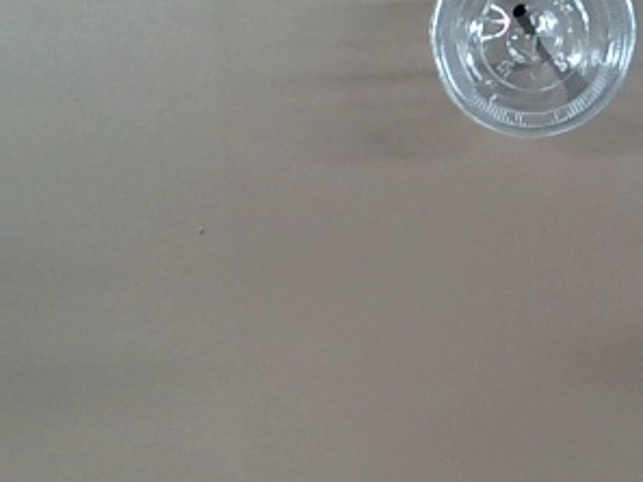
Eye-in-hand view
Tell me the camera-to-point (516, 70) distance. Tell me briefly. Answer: Close to 40.2 cm.
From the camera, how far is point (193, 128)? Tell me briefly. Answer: The depth is 57.8 cm.
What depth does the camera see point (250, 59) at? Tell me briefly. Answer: Around 56.1 cm.
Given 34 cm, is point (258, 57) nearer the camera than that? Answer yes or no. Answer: No
